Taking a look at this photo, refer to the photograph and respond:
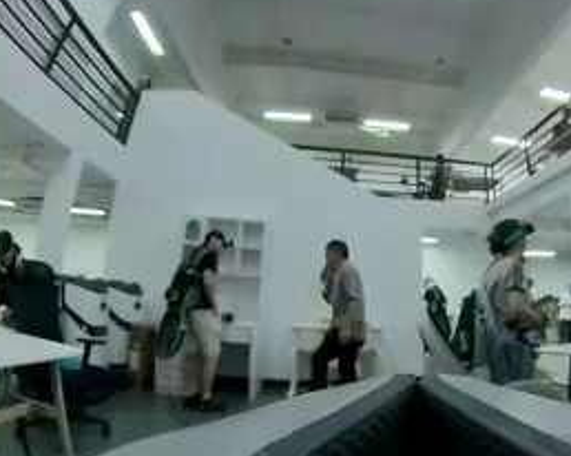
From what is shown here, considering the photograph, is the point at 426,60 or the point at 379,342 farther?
the point at 426,60

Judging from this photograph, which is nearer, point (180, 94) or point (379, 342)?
point (379, 342)

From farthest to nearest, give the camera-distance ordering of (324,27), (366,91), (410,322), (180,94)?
(366,91)
(324,27)
(180,94)
(410,322)

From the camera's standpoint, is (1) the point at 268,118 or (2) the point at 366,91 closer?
(2) the point at 366,91

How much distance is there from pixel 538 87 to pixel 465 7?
2.390 metres

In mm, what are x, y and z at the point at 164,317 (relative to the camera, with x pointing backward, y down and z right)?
(-3153, 799, -1114)

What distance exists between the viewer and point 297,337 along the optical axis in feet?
11.600

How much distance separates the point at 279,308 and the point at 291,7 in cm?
516.8

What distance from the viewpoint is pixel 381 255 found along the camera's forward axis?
4028 mm

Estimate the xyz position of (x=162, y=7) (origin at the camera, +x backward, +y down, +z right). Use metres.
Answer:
(-4.937, -3.356, -2.145)

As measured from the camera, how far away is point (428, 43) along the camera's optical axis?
562.9cm

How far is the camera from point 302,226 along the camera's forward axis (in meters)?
4.137

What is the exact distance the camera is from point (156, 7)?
4.810 m

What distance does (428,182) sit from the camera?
6.159 m

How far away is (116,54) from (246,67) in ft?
9.142

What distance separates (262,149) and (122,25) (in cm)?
424.7

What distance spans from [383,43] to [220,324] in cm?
584.9

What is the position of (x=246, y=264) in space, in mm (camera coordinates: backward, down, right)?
(-3985, 414, -446)

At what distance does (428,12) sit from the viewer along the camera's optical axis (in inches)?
193.42

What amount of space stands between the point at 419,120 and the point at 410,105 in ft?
2.532

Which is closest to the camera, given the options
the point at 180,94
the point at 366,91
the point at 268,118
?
the point at 180,94

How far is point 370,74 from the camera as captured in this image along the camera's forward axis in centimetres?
693.3

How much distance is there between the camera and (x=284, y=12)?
574.3cm
